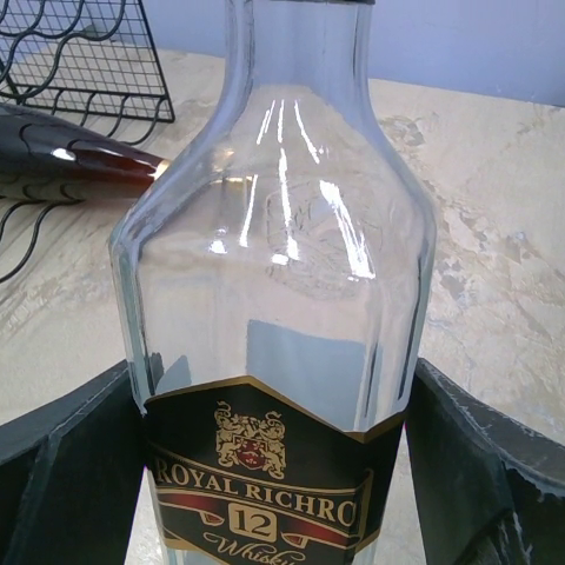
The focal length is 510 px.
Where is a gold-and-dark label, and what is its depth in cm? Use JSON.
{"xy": [268, 479], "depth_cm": 11.7}
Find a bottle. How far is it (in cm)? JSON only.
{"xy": [26, 155], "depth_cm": 38.6}
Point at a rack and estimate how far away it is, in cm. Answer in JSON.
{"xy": [79, 75], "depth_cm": 61.1}
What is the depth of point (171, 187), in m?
0.099
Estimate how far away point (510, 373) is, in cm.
30.1
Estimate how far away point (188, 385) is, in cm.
10.9
